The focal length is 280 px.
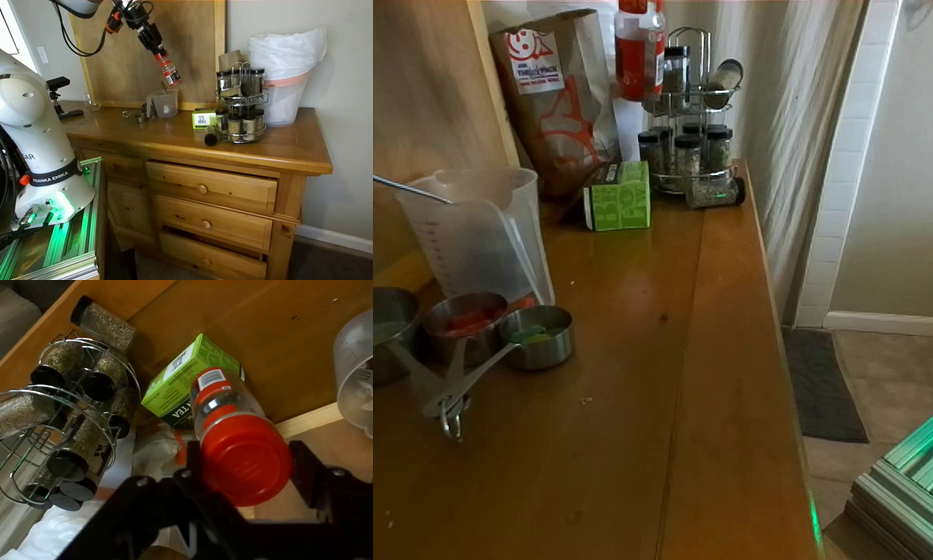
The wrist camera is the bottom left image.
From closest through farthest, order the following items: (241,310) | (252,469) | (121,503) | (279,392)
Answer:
(121,503) → (252,469) → (241,310) → (279,392)

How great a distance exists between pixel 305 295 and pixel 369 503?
0.359m

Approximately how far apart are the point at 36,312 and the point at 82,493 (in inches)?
56.06

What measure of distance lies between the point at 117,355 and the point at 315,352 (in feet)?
1.015

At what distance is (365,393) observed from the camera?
404mm

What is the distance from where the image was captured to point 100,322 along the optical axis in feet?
1.398

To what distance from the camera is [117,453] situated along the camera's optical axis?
0.546 meters

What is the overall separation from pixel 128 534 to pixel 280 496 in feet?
1.289

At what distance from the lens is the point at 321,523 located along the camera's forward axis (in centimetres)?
9.4

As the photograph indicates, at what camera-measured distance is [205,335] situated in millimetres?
449

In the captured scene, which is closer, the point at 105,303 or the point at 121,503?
the point at 121,503

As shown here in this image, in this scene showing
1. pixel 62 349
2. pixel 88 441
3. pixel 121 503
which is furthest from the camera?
pixel 62 349

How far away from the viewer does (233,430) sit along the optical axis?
148 millimetres

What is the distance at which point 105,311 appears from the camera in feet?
1.391

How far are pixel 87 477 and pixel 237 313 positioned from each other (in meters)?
0.309

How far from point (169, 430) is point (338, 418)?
29.1 centimetres

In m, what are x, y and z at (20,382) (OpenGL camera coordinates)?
(-0.339, 0.077, -0.592)

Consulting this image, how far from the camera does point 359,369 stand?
0.377 metres

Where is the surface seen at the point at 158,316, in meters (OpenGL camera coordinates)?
(-0.043, 0.159, -0.441)

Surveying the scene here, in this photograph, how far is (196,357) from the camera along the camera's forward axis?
397 millimetres

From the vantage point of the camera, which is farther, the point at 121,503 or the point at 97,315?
the point at 97,315

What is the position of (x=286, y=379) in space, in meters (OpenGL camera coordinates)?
(0.169, 0.068, -0.480)
